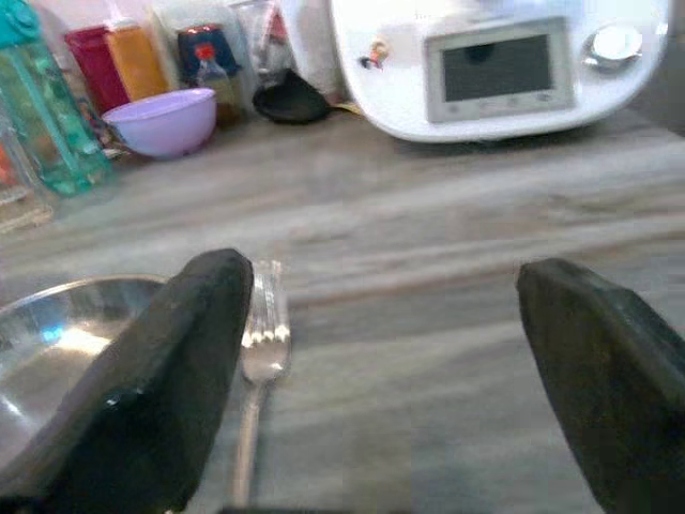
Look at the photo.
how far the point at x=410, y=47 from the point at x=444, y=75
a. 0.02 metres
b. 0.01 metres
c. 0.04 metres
c
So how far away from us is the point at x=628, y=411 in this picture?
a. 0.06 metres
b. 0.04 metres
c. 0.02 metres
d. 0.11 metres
a
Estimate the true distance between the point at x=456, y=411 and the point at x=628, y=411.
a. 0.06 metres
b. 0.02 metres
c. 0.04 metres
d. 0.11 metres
d
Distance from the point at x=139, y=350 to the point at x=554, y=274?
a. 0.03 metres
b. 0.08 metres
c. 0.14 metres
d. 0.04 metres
b
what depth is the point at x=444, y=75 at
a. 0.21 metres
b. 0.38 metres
b
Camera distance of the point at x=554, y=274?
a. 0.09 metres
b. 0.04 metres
a
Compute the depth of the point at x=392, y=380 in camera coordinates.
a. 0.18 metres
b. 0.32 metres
a
